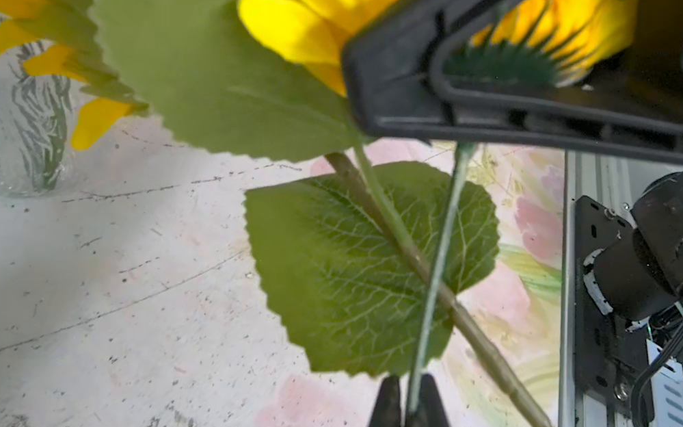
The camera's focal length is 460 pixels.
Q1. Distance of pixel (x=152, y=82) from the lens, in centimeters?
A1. 7.8 centimeters.

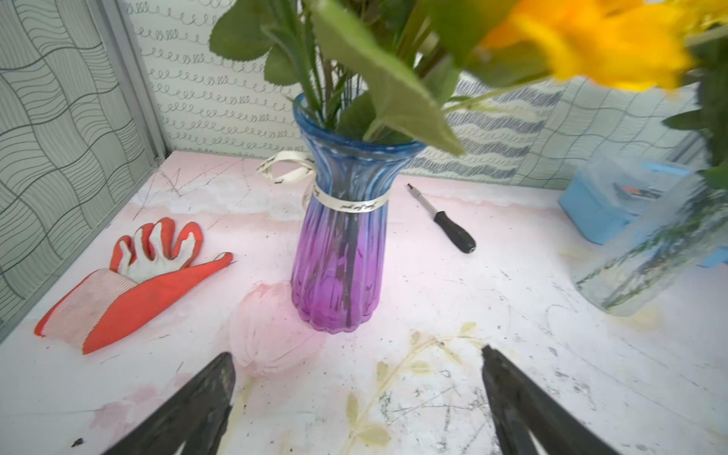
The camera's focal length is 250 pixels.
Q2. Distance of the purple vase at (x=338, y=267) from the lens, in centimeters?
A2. 22.4 centimeters.

